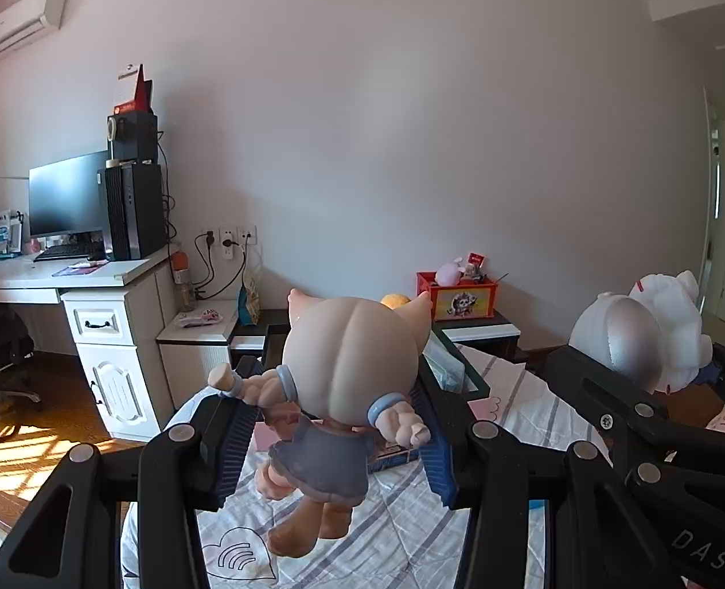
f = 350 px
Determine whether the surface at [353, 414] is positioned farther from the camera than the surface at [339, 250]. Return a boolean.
False
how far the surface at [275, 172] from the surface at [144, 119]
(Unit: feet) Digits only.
2.0
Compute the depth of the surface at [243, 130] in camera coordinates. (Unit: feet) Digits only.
4.4
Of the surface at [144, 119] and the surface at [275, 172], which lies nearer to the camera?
surface at [144, 119]
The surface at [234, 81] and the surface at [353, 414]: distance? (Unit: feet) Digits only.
5.3
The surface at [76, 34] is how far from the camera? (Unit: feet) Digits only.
3.3
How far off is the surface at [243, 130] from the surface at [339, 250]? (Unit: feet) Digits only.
2.3
